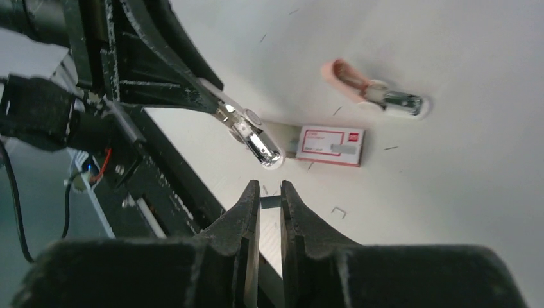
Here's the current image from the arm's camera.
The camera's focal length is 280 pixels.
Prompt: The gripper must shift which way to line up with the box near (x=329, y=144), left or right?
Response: Right

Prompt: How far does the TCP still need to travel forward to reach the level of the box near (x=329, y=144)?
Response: Around 0.109 meters

